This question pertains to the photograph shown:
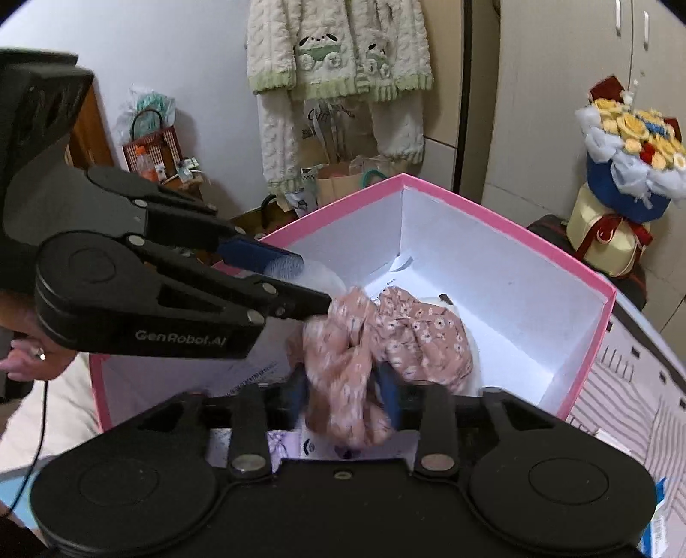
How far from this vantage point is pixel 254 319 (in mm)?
115

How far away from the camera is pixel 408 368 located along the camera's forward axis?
144 mm

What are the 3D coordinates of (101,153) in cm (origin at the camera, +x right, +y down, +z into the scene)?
(-98.2, -59.3, 93.0)

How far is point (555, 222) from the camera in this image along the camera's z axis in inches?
25.75

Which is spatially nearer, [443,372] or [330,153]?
[443,372]

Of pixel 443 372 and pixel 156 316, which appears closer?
pixel 156 316

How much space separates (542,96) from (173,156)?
1.26m

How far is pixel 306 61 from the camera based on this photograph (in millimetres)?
672

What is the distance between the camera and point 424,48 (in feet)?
2.36

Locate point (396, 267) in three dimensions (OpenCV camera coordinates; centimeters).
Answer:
(5.7, -3.3, 33.0)

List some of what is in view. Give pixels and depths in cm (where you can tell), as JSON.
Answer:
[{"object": "knitted cardigan", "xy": [339, 47], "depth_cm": 66.2}, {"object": "pink floral cloth", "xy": [365, 344], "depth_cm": 14.1}, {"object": "striped bedsheet", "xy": [635, 386]}]

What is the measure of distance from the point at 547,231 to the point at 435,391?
736 millimetres

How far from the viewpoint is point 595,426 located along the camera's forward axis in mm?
199

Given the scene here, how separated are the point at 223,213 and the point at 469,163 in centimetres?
115.2

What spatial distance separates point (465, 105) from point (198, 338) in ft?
2.32

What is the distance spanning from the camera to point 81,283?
72 mm

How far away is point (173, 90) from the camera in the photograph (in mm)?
972
